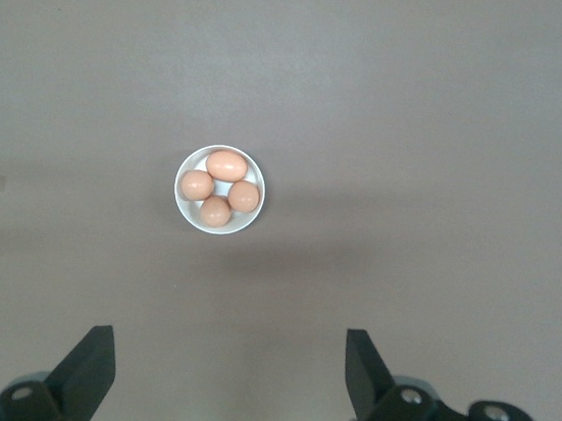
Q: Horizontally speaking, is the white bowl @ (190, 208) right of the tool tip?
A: No.
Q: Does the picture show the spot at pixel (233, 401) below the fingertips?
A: Yes.
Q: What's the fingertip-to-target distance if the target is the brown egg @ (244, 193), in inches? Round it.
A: The straight-line distance between the gripper tips and the brown egg @ (244, 193) is 14 inches.
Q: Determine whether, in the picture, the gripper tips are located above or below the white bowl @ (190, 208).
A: The gripper tips appear below the white bowl @ (190, 208) in the picture.
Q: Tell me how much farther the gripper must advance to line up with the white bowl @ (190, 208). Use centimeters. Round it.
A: The fingertips would draw level with the white bowl @ (190, 208) after a forward move of 38 centimeters.
